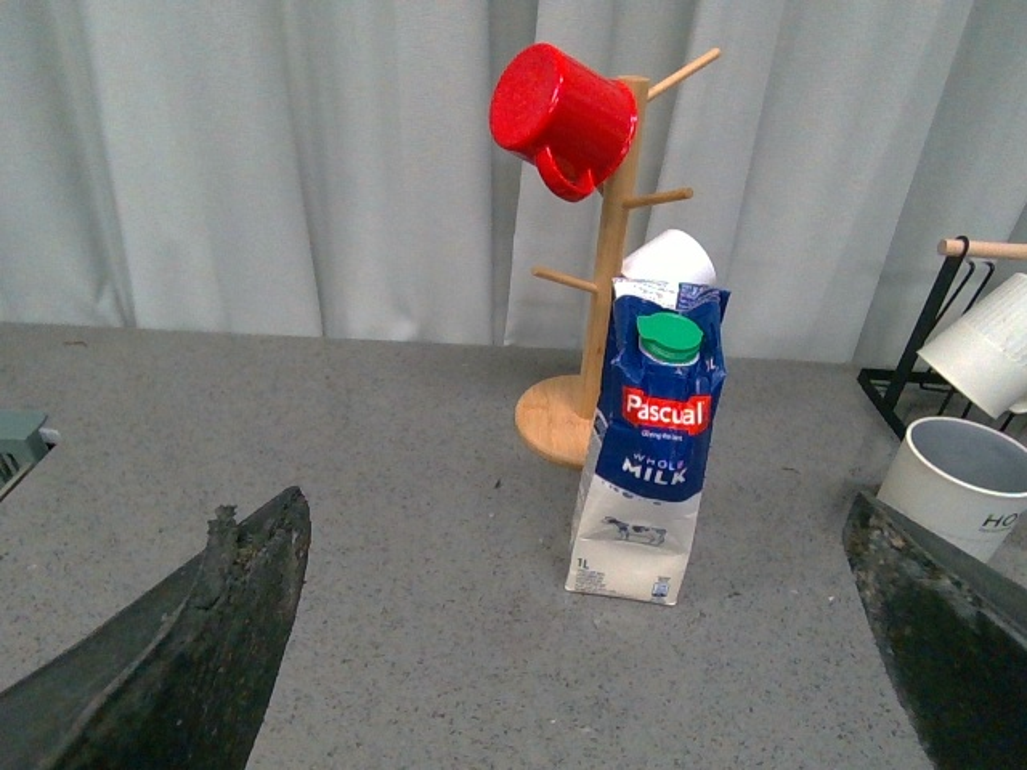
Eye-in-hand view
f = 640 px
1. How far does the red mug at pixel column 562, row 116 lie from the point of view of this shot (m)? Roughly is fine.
0.37 m
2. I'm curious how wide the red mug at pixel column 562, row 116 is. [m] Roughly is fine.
0.09 m
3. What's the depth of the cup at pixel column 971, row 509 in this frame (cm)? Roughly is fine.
40 cm
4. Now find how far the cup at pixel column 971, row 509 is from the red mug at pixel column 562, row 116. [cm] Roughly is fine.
35 cm
